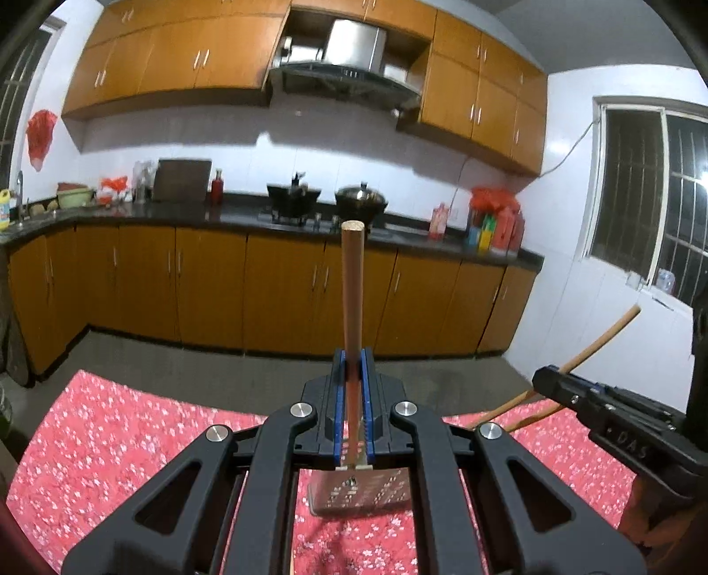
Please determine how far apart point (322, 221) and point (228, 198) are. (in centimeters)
71.7

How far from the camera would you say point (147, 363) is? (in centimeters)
114.4

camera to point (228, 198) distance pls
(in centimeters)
161.2

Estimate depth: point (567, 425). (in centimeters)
43.9

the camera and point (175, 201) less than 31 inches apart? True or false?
false

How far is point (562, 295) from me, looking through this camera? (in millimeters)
1478

